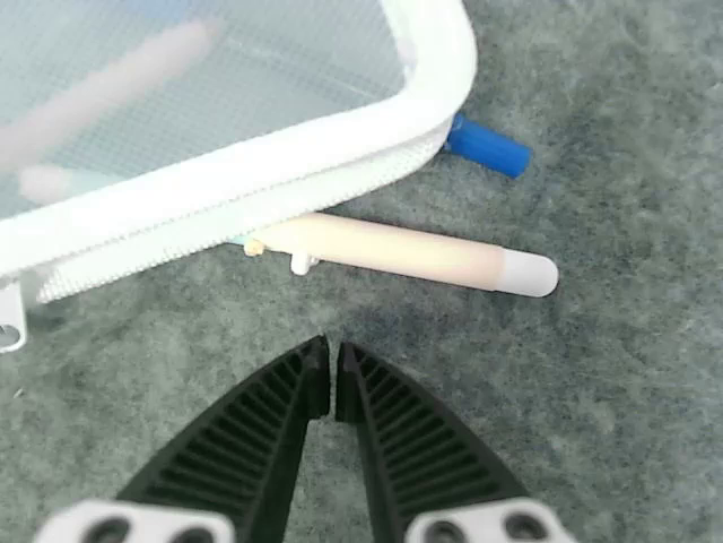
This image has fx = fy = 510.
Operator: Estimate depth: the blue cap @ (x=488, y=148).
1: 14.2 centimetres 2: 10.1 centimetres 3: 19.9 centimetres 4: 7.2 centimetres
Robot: 1
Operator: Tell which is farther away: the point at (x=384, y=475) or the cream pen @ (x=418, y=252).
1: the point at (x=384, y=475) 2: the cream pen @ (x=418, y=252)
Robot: 2
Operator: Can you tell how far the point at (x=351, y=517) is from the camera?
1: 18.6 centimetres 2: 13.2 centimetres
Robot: 2
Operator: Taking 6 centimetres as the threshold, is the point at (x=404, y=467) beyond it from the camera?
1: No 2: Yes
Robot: 2
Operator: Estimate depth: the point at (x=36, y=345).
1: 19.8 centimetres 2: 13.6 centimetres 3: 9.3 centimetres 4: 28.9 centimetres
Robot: 2
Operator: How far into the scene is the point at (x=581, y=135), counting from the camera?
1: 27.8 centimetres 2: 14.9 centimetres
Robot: 2
